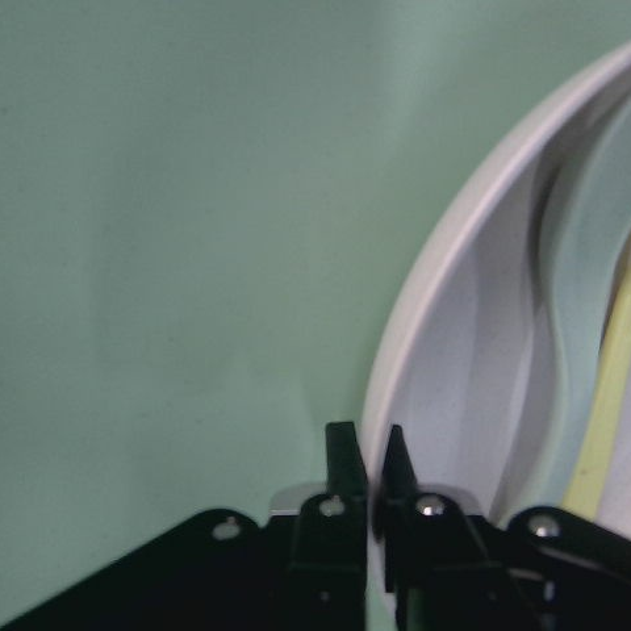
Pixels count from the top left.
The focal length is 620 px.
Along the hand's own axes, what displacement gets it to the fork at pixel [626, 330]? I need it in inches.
The three-part move needed to put the fingertips on the fork at pixel [626, 330] is 3.7 inches right, 0.8 inches up and 2.6 inches forward.
